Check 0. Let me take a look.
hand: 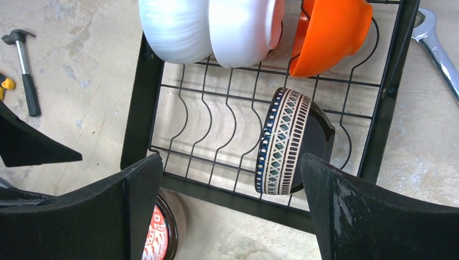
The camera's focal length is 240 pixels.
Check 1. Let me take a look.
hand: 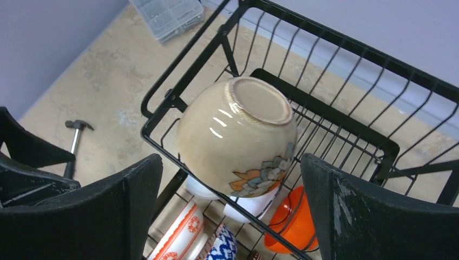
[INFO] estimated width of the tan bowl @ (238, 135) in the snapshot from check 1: 9.9 cm
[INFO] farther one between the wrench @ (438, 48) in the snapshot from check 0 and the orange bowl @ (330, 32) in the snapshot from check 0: the wrench
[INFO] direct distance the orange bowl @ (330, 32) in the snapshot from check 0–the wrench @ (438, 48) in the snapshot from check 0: 15.8 cm
